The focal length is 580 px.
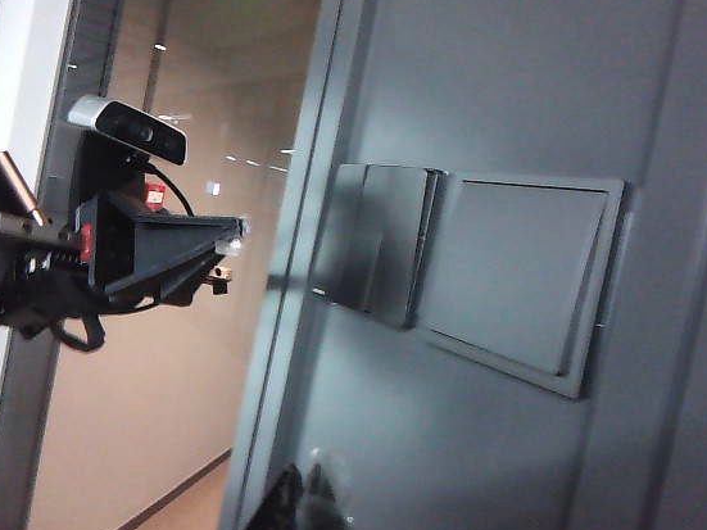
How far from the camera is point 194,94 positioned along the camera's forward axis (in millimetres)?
1839

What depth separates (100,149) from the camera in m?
0.365

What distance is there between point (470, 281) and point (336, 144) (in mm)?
143

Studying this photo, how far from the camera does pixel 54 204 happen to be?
128.9cm

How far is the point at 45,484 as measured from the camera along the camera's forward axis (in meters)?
1.573

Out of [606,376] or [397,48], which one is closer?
[606,376]

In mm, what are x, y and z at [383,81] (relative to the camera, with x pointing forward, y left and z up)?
(360, -18, 114)

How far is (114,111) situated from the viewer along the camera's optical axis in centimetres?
36.4

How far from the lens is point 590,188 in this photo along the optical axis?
0.238 meters

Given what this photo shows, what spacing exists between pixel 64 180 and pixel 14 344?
0.364 metres

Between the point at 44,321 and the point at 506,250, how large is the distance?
27.8 cm

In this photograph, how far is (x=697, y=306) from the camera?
20.2 centimetres

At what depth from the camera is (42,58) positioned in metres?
1.244

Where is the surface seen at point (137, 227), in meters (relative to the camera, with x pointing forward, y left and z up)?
(0.337, 0.124, 0.021)

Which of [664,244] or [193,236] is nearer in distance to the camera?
[664,244]

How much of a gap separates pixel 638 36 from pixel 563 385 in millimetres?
148

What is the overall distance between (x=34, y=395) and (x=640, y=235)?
4.370 ft

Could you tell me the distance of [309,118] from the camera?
0.392 meters

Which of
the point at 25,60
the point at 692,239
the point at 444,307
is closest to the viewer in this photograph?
the point at 692,239

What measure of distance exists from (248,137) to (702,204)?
6.719ft

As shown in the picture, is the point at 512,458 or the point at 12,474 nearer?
the point at 512,458

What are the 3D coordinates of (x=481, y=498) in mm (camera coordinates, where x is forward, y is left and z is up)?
(268, -58, -106)

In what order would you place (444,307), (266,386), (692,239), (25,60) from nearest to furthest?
(692,239) → (444,307) → (266,386) → (25,60)
